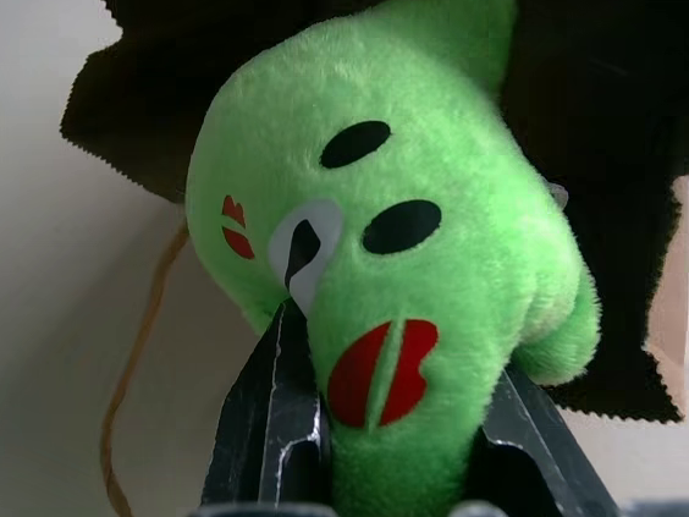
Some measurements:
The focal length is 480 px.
[request] In this picture, how far from the camera is the spot at pixel (x=297, y=380)?
[reply] 6.3 cm
[request] Compute the depth of the spot at pixel (x=276, y=254) in camera coordinates.
[reply] 7.7 cm
[request] What is the depth value of the spot at pixel (x=431, y=94)?
[reply] 6.9 cm
[request] Estimate depth: the spot at pixel (x=393, y=37).
[reply] 7.5 cm
[request] From where this photo was taken, how far away is the spot at pixel (x=244, y=97)?
[reply] 7.9 cm
[request] Compute the depth of the spot at pixel (x=329, y=267) in camera coordinates.
[reply] 6.4 cm
[request] camera to the spot at pixel (x=273, y=82) distance pls
[reply] 7.7 cm
